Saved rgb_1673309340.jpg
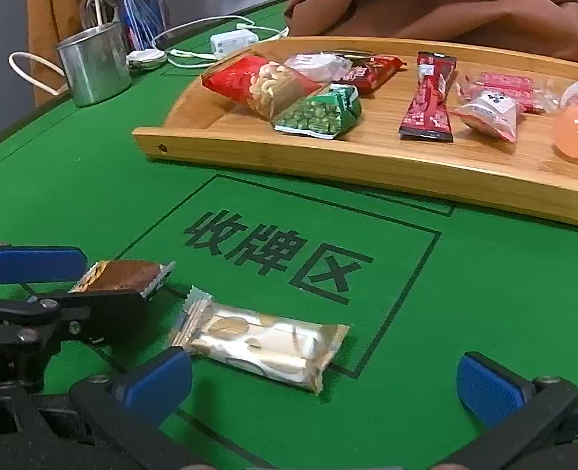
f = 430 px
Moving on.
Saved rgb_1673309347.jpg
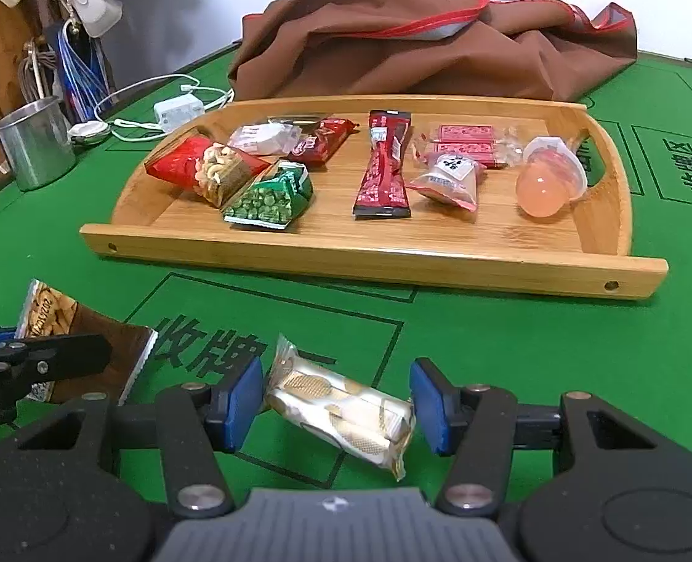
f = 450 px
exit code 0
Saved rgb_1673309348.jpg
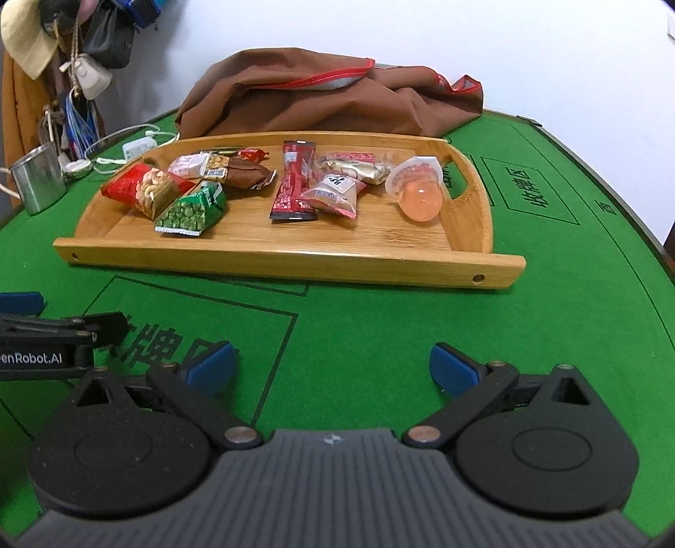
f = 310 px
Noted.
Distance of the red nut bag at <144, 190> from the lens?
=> 0.232 m.
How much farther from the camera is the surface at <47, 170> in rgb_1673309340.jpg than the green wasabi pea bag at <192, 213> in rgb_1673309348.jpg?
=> 0.152 m.
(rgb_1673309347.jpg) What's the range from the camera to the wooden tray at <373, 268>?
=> 0.247 m.
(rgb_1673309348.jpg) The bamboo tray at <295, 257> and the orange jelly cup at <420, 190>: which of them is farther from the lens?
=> The orange jelly cup.
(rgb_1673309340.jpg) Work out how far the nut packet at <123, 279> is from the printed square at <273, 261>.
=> 0.076 m.
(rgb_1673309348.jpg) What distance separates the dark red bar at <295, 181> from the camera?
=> 0.258 m.
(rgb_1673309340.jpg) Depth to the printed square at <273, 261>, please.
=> 0.219 m.
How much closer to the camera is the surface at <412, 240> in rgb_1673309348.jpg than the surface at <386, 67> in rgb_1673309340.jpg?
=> 0.138 m.
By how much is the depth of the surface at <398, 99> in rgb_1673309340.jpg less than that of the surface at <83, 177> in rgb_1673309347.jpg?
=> 0.119 m.
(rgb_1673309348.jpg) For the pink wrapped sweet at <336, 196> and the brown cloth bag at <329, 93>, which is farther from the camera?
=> The brown cloth bag.
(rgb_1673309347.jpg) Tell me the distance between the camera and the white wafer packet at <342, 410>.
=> 0.137 m.
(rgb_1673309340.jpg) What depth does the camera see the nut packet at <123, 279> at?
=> 0.185 m.
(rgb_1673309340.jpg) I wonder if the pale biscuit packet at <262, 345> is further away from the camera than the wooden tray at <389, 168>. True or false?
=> False.
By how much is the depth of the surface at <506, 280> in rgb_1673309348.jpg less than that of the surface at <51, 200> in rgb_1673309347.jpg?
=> 0.234 m.
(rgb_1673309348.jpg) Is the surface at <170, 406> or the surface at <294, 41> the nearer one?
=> The surface at <170, 406>.
